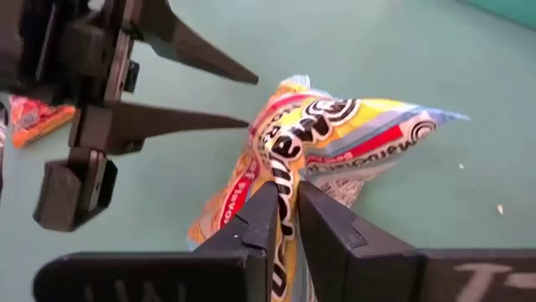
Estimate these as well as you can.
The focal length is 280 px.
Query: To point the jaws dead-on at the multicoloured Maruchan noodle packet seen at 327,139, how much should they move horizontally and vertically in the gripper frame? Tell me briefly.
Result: It needs 1.3 cm right and 2.2 cm up.
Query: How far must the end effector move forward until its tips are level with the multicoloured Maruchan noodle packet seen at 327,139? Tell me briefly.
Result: Approximately 0.8 cm.
